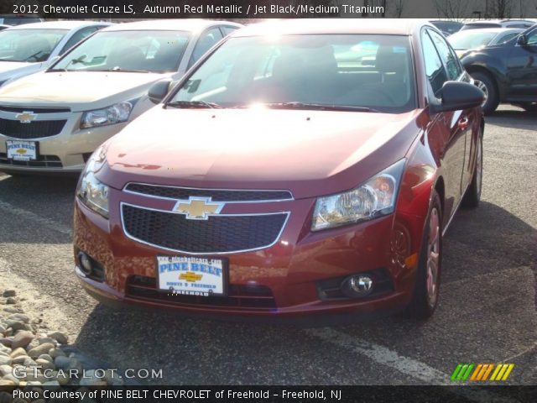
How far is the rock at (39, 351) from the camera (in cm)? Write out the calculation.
Endpoints: (29, 355), (53, 344)
Actual span: about 12.6 cm
Apparent span = sqrt((53 - 29)^2 + (355 - 344)^2) = 26 px
Focal length: about 700 px
Distance from the camera = focal length * actual span / apparent span = 700 * 12.6 / 26 = 339.2 cm
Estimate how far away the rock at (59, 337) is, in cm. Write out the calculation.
Endpoints: (47, 333), (68, 342)
Actual span: about 11.1 cm
Apparent span = sqrt((68 - 47)^2 + (342 - 333)^2) = 23 px
Distance from the camera = focal length * actual span / apparent span = 700 * 11.1 / 23 = 337.8 cm
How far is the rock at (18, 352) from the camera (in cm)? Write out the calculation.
Endpoints: (9, 355), (26, 351)
Actual span: about 7.7 cm
Apparent span = sqrt((26 - 9)^2 + (355 - 351)^2) = 17 px
Distance from the camera = focal length * actual span / apparent span = 700 * 7.7 / 17 = 317.1 cm
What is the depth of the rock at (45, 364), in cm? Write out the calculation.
Endpoints: (35, 362), (55, 366)
Actual span: about 8.9 cm
Apparent span = sqrt((55 - 35)^2 + (366 - 362)^2) = 20 px
Distance from the camera = focal length * actual span / apparent span = 700 * 8.9 / 20 = 311.5 cm
